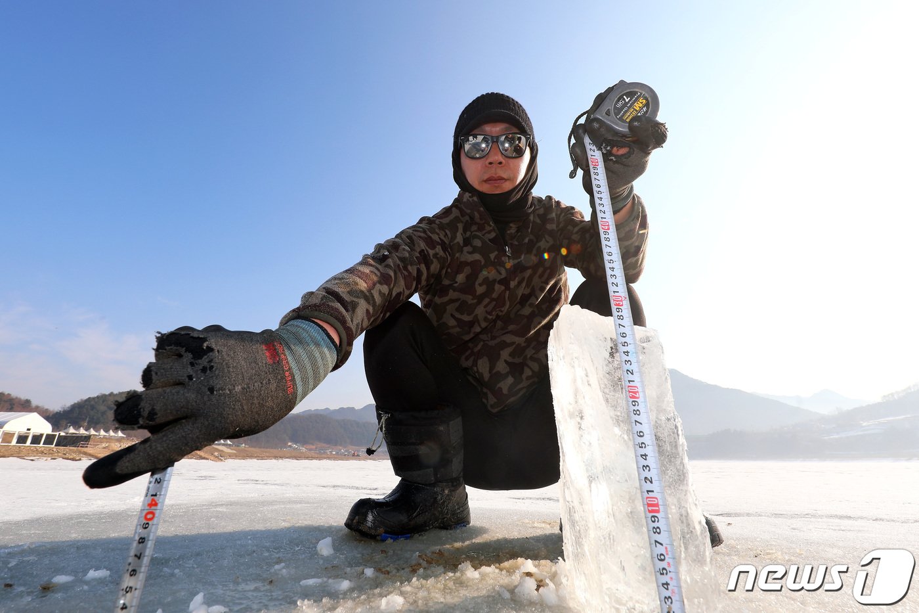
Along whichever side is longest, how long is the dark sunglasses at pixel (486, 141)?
about 12.8 cm
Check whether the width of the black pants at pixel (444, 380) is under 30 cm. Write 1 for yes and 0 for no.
0
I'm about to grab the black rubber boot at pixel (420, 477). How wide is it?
about 13.8 cm
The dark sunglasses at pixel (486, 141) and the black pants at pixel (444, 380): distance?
about 44.9 cm
